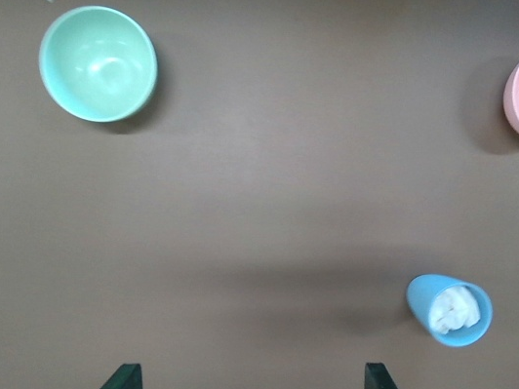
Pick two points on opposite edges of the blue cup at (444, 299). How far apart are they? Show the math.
Actual size ≈ 10.6 cm
Opposite edges: (421, 276), (481, 337)
Size in the image = √((481 − 421)² + (337 − 276)²) = 86 px
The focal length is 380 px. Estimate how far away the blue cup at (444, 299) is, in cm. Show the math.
Distance = focal length × actual size ÷ size in the image = 380 × 10.6 ÷ 86 = 46.8 cm
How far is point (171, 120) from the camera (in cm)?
51.5
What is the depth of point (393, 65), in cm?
51.9
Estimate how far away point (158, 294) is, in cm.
53.8
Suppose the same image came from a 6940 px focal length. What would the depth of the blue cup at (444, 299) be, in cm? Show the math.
Distance = focal length × actual size ÷ size in the image = 6940 × 10.6 ÷ 86 = 855.4 cm
